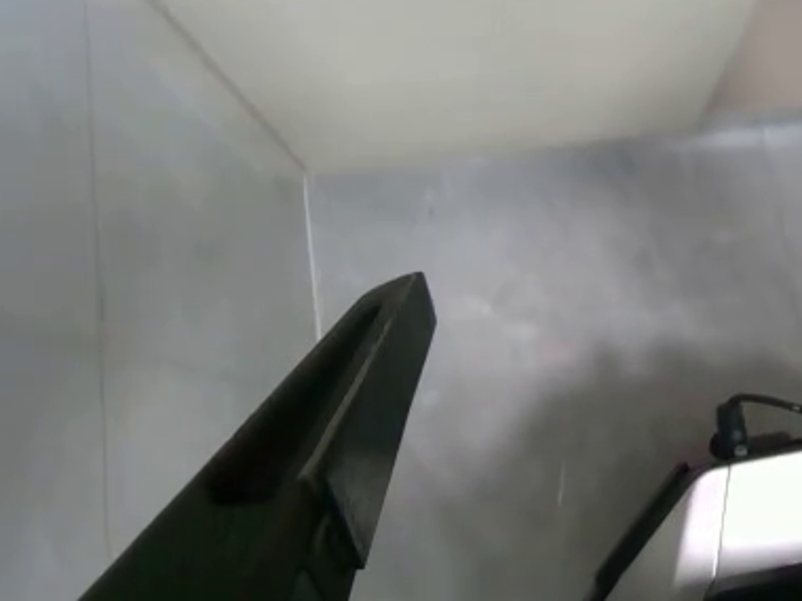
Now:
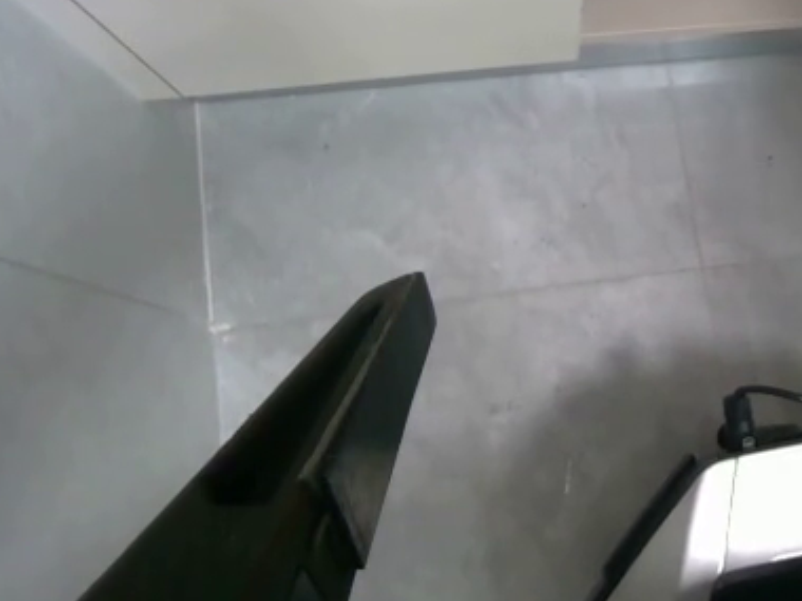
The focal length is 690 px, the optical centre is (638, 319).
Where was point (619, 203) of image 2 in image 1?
[721, 266]
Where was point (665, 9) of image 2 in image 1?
[783, 83]
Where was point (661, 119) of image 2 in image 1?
[760, 182]
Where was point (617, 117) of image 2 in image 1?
[717, 180]
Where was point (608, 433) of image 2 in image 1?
hidden
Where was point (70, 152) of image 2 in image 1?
[227, 241]
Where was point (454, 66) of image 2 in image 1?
[578, 139]
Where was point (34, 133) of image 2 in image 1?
[204, 228]
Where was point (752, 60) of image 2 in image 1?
out of view
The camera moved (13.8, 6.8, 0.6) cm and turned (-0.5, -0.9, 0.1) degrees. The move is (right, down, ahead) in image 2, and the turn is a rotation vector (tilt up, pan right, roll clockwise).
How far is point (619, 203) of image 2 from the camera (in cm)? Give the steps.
In image 1: (721, 266)
Lens distortion: small
Without the rotation = (721, 266) rotated by (0.5, 0.9, -0.1) degrees = (732, 260)
Parallax in x = 732 - 619 = 113 px
Pixels from centre = 732 - 638 = 94 px
Depth = (focal length * move right - pixels from centre * move ahead) / parallax = (690 * 13.8 - 94 * 0.6) / 113 = (9522 - 56.4) / 113 = 9465.6 / 113 = 83.8 cm
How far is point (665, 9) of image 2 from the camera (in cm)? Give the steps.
In image 1: (783, 83)
Lens distortion: small
Without the rotation = (783, 83) rotated by (0.5, 0.9, -0.1) degrees = (794, 75)
Parallax in x = 794 - 665 = 129 px
Pixels from centre = 794 - 638 = 156 px
Depth = (focal length * move right - pixels from centre * move ahead) / parallax = (690 * 13.8 - 156 * 0.6) / 129 = (9522 - 93.6) / 129 = 9428.4 / 129 = 73.1 cm
